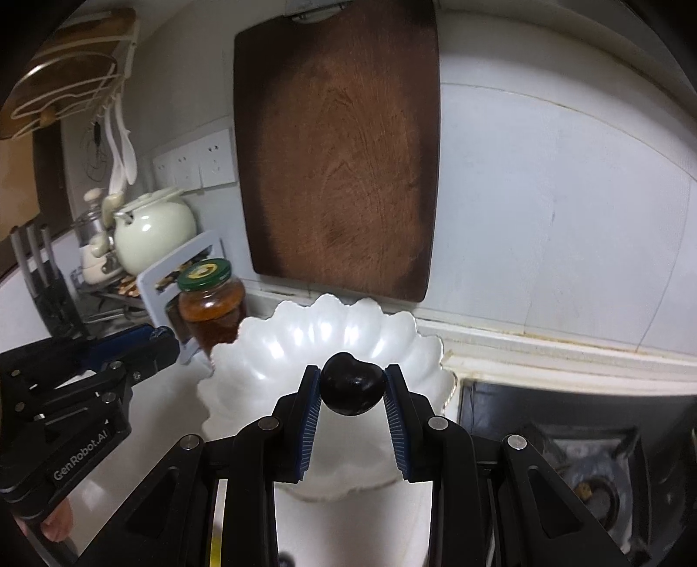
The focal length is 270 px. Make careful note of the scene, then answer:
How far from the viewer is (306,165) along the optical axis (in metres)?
0.287

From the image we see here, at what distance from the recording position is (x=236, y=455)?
5.7 cm

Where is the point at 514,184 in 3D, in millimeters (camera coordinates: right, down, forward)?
(180, -129, 240)

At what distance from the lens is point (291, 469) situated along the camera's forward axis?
6.1 centimetres

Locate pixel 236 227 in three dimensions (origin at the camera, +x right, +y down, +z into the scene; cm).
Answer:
(-19.5, -12.3, 41.3)

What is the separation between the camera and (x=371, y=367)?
11.4 cm

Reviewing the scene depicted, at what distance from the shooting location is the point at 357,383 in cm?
10.9

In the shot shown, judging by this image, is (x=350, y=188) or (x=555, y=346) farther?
(x=555, y=346)

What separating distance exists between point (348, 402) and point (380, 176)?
0.238 m

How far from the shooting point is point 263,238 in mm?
366

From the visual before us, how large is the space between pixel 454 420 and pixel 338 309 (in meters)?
0.220

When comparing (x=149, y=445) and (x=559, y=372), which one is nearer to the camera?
(x=149, y=445)

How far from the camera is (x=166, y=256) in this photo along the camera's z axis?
12.45 inches

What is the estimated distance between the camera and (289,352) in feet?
1.198

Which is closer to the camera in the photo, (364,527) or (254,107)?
(364,527)

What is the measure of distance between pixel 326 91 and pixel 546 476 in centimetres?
34.1

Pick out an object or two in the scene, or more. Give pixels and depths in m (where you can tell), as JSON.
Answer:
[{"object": "glossy dark heart-shaped fruit", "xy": [352, 384], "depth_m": 0.109}, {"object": "knife block", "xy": [52, 292]}, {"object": "gas stove", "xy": [580, 449]}, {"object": "white scalloped bowl", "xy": [279, 349], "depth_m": 0.363}]

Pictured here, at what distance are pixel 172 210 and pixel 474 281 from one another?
457mm
